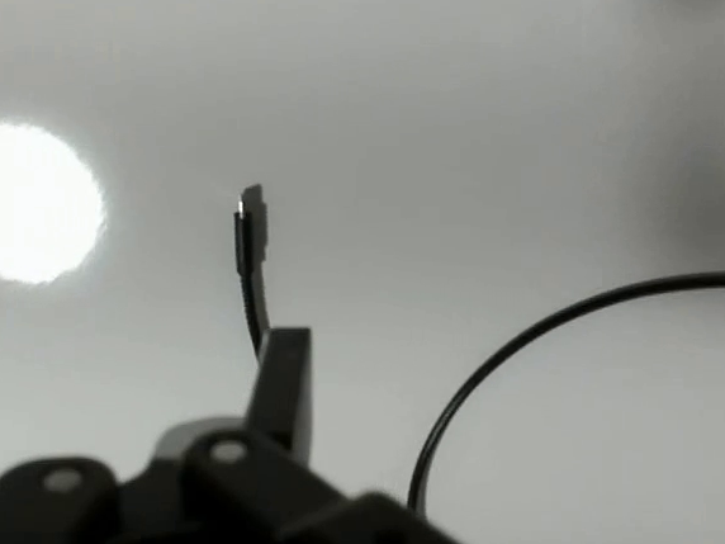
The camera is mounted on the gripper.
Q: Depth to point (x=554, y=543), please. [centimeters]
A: 33.8 centimeters.
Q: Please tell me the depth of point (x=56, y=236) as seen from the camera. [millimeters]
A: 309 millimeters.
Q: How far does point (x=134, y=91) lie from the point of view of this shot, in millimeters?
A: 287 millimeters.
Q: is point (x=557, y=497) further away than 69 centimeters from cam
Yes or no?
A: No.
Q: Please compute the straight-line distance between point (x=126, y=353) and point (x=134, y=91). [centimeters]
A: 9.1 centimeters.
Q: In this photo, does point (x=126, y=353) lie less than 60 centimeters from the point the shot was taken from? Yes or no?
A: Yes.
